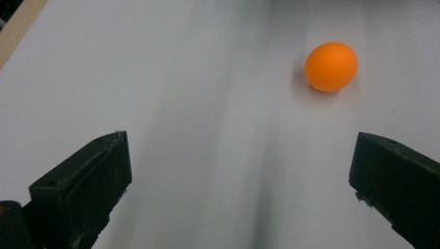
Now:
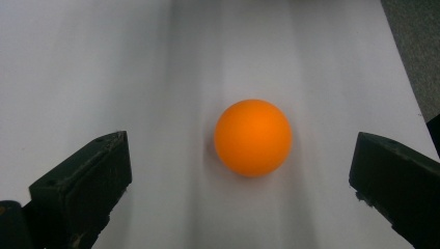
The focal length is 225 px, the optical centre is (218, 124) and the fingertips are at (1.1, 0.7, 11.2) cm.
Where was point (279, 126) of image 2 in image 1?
[348, 58]
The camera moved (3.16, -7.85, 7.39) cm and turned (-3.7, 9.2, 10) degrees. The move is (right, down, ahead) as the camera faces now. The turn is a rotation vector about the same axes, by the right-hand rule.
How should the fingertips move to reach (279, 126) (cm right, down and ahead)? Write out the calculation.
Same point in image 1: (348, 58)
Lens distortion: small
With the camera's turn undone = (348, 58) rotated by (3.7, -9.2, -10) degrees = (292, 30)
Parallax in y = 30 - 126 = -96 px
Pixels from centre = 30 - 124 = -94 px
Depth = (focal length × move down - pixels from centre × move ahead) / parallax = (225 × (-7.85) - (-94) × 7.39) / (-96) = (-1766.25 - (-694.66)) / (-96) = -1071.59 / (-96) = 11.2 cm
Right of the camera = (x - centre x) × depth / focal length = (279 - 218) × 11.2 / 225 = 3.0 cm
Down from the camera = (y - centre y) × depth / focal length = (126 - 124) × 11.2 / 225 = 0.1 cm
From the fingertips = (right, down, depth) - fingertips = (3.0, 0.1, 11.2) - (1.1, 0.7, 11.2) = (1.9, -0.6, 0.0) cm
Is that point where the fingertips would close? yes
